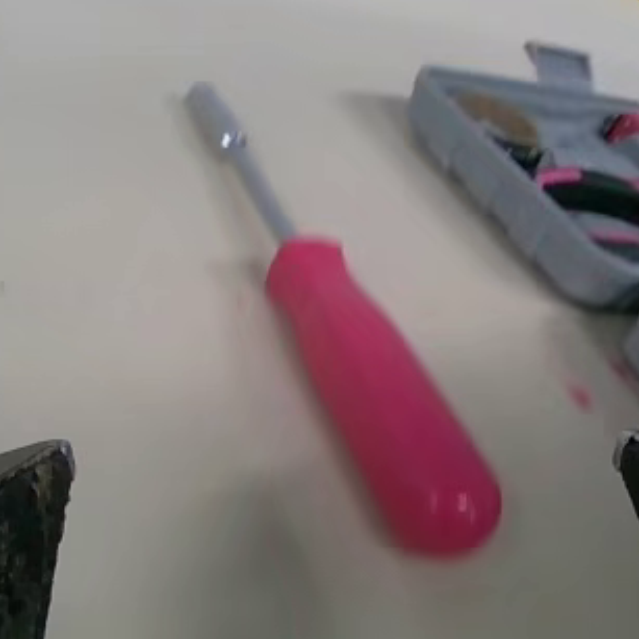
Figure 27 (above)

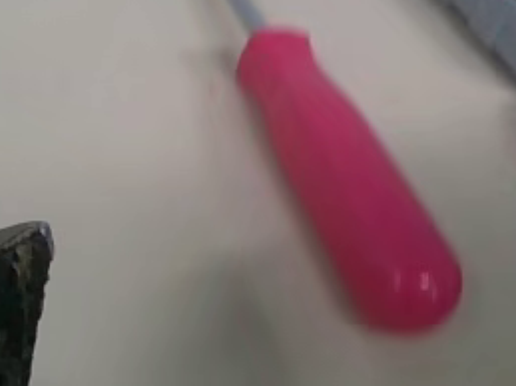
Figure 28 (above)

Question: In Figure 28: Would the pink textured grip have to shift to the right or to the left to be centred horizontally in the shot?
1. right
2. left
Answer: 2. left

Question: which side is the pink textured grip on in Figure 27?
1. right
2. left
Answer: 1. right

